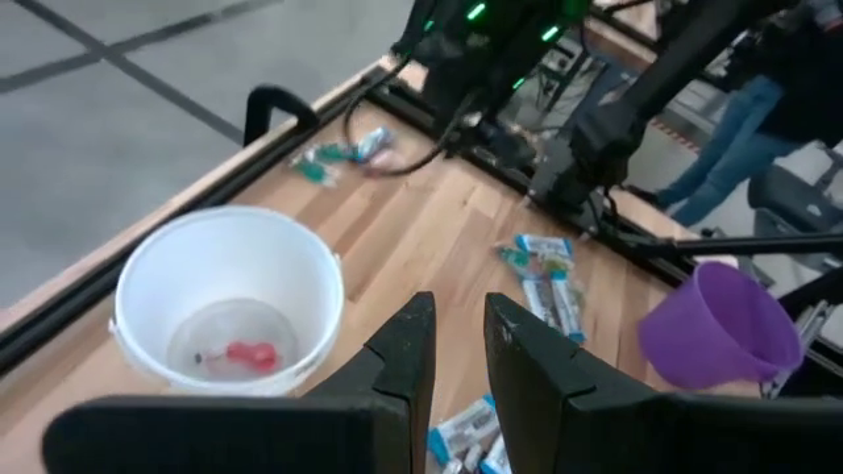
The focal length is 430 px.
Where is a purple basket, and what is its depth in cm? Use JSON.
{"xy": [718, 337], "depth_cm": 47.4}
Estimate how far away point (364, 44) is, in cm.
262.3
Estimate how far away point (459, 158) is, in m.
0.686
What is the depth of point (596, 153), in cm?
58.7
